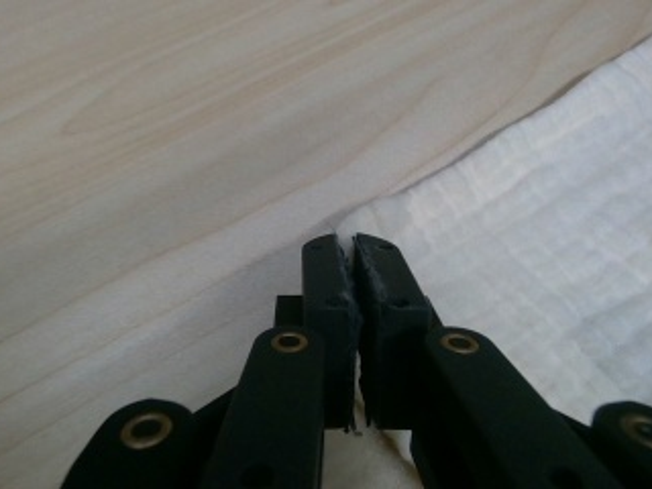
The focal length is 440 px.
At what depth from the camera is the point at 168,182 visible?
0.13 metres

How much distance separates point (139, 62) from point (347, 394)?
0.411ft

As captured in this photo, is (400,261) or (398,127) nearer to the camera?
(400,261)

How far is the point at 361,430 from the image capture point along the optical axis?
0.10m

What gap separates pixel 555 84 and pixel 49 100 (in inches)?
6.54

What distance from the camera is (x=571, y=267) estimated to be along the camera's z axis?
128 millimetres

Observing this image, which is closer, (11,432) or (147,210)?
(11,432)

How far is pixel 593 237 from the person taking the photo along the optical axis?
132 mm

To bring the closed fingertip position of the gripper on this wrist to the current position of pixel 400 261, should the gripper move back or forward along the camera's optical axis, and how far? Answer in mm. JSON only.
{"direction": "back", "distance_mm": 24}

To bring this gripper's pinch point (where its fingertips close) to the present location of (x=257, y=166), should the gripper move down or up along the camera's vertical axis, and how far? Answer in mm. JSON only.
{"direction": "up", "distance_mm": 31}

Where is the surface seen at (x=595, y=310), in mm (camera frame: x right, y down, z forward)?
(74, 18, 124)

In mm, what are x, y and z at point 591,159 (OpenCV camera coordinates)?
(84, -27, 143)

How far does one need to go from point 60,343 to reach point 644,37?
0.714 ft

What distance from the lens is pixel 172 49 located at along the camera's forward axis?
145 millimetres

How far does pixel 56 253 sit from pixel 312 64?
0.322ft

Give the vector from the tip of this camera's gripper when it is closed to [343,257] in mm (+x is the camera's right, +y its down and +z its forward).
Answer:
(-1, -5, -20)

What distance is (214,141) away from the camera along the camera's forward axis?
13.3 centimetres

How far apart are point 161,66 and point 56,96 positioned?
3.4 cm

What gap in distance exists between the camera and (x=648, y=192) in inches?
5.52

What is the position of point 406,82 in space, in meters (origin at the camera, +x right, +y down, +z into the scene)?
(0.027, -0.054, 0.149)

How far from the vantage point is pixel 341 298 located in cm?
7.9

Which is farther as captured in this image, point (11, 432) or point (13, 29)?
point (13, 29)

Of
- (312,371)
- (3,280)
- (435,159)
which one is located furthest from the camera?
(435,159)

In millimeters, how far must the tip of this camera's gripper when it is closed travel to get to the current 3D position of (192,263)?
41

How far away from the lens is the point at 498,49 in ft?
0.52

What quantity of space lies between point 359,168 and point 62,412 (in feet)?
0.33

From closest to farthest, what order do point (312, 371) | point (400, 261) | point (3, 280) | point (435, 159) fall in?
point (312, 371) → point (400, 261) → point (3, 280) → point (435, 159)
